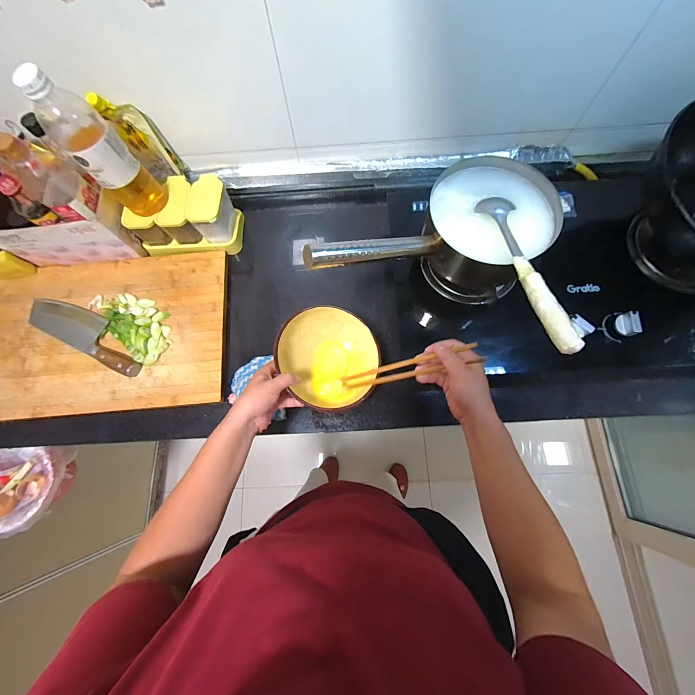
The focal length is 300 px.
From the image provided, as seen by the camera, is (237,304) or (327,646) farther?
(237,304)

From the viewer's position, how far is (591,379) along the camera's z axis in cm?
60.2

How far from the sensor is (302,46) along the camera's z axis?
500mm

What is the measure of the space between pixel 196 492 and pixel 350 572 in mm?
212

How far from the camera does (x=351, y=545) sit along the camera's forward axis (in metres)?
0.289

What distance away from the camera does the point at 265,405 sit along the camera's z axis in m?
0.425

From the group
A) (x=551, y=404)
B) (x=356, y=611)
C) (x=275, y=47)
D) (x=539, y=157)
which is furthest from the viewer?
(x=539, y=157)

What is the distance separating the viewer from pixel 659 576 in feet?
3.579

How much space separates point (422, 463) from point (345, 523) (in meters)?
0.998

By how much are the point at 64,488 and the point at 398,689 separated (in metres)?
0.832

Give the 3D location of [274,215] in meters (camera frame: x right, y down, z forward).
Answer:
(-0.179, -0.324, 0.745)

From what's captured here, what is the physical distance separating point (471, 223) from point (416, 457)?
1.002 meters

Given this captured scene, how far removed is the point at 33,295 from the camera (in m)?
0.641

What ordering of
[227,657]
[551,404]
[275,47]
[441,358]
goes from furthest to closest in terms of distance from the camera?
[551,404]
[275,47]
[441,358]
[227,657]

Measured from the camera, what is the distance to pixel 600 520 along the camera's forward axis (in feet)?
3.861

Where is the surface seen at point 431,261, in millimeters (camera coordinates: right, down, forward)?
(160, -163, 578)

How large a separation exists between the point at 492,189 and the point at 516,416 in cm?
44.5

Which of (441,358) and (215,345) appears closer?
(441,358)

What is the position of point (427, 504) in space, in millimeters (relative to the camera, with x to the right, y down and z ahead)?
(315, 618, 1196)

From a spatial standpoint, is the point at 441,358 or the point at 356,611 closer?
the point at 356,611

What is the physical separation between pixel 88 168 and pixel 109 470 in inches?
31.89

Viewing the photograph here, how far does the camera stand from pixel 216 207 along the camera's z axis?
1.959ft

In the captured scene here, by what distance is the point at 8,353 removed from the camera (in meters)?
0.605
